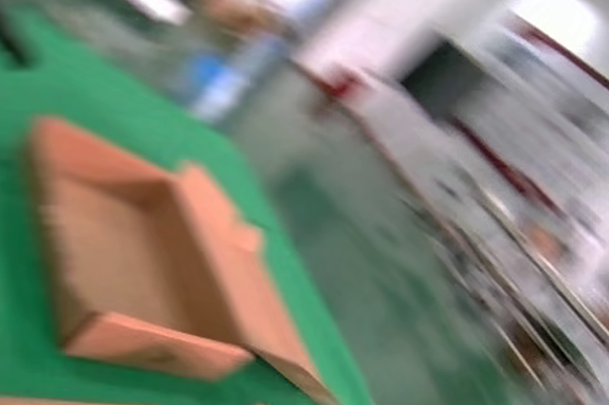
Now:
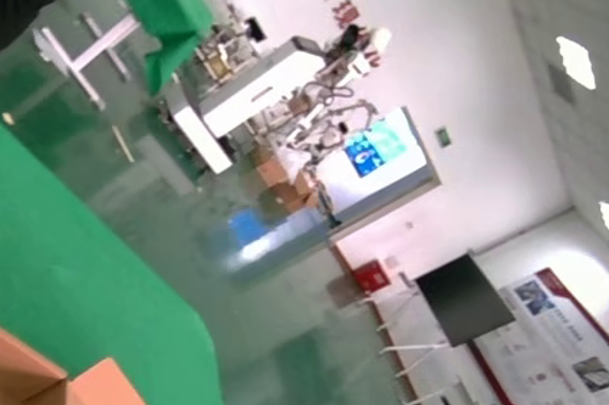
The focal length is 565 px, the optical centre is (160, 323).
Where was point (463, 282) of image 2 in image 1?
[435, 59]
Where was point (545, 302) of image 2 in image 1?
[519, 51]
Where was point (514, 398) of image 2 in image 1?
[508, 160]
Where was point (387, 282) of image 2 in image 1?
[358, 83]
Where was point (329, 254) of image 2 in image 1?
[296, 74]
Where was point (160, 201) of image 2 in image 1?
[121, 70]
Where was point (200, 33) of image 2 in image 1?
out of view
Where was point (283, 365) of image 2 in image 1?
[283, 193]
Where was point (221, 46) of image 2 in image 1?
out of view
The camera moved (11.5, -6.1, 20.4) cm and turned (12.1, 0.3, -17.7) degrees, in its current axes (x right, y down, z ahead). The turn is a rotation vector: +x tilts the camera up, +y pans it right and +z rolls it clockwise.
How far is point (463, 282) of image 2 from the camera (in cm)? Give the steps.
Same point in image 1: (435, 59)
Lens distortion: small
Corrected for the turn = (435, 59) rotated by (-12.1, -0.3, 17.7) degrees = (462, 279)
Shift in y = 279 − 282 = -3 px, too small to triangulate
Depth ≈ 606.7 cm
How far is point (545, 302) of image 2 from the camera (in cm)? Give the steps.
Same point in image 1: (519, 51)
Lens distortion: small
Corrected for the turn = (519, 51) rotated by (-12.1, -0.3, 17.7) degrees = (540, 296)
Shift in y = 296 − 302 = -6 px, too small to triangulate
Depth ≈ 564.3 cm
